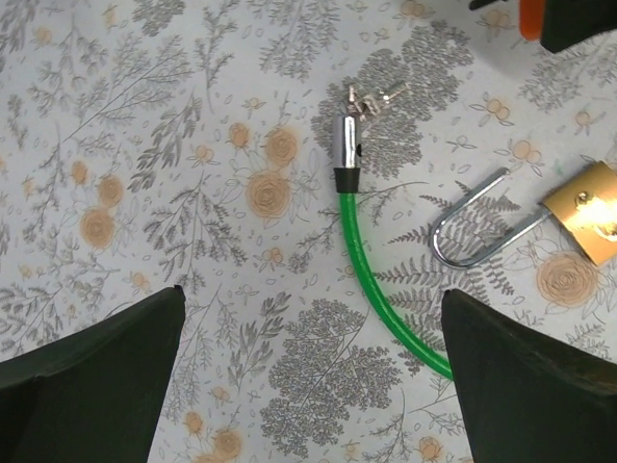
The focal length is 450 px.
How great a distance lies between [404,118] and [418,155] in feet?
0.099

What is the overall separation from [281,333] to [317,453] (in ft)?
0.369

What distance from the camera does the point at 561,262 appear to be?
315 mm

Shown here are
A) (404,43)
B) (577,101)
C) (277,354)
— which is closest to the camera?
(577,101)

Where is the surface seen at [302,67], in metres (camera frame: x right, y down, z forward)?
(-0.005, -0.130, 0.356)

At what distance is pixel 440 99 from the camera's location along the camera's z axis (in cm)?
32.8

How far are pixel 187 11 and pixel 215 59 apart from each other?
0.157 feet

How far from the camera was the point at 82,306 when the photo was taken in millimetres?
453

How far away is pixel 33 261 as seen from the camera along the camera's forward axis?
1.529 ft

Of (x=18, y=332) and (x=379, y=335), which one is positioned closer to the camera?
(x=379, y=335)

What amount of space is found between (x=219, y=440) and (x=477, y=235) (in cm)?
30.2

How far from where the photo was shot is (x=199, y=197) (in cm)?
39.8

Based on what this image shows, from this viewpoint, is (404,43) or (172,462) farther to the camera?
(172,462)

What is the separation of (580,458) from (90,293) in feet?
1.512

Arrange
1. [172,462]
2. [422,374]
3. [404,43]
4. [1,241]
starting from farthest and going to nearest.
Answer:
[1,241]
[172,462]
[422,374]
[404,43]

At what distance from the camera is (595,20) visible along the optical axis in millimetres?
211

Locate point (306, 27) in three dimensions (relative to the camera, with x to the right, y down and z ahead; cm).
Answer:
(-0.1, -16.0, 35.2)

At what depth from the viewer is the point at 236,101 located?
37.6cm

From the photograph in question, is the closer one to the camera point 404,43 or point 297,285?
point 404,43

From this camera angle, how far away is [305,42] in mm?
353

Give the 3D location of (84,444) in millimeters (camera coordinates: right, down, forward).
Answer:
(-43, 41, 86)

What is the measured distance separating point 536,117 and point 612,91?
0.160ft

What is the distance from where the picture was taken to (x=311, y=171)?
0.364m
